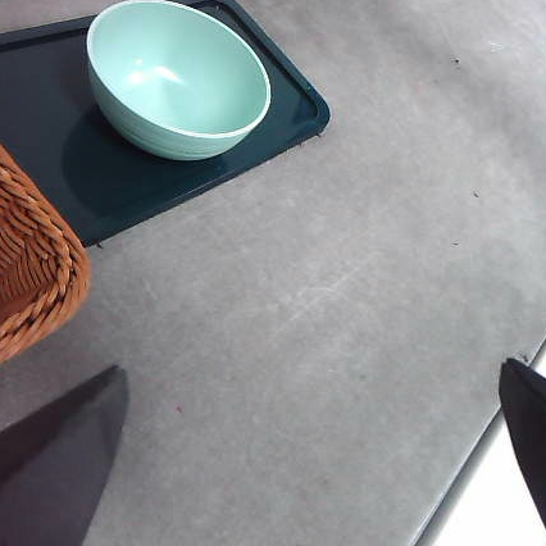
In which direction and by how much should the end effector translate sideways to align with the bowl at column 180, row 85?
left: 10.5 cm
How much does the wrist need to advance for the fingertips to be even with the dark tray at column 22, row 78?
29.9 cm
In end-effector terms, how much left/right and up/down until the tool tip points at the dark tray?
left: 19.7 cm, then up: 3.4 cm
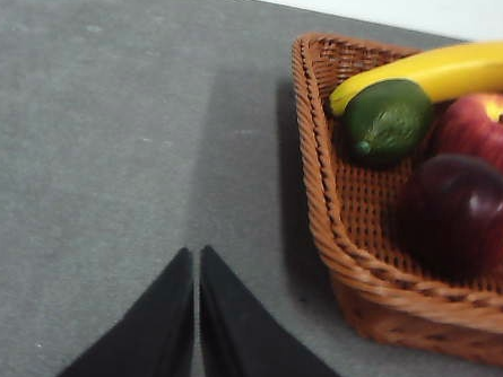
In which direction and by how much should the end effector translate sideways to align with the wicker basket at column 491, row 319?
right: 11.4 cm
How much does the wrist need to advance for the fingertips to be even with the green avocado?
22.4 cm
